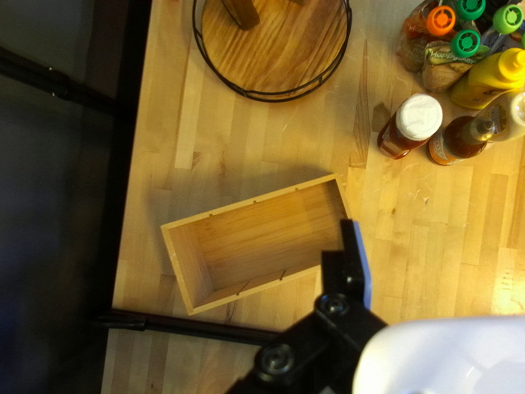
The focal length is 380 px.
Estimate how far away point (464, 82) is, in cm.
54.6
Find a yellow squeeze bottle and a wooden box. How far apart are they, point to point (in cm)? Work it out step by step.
Yellow squeeze bottle: pixel (496, 76), depth ≈ 48.7 cm
Wooden box: pixel (246, 245), depth ≈ 61.4 cm
Gap in the image plane ≈ 41.0 cm
Depth gap = 61.4 − 48.7 = 12.7 cm
Total distance = √(gap in the image plane² + depth gap²) = √(41.0² + 12.7²) = 42.9 cm
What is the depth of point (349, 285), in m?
0.110
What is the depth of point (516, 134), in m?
0.497
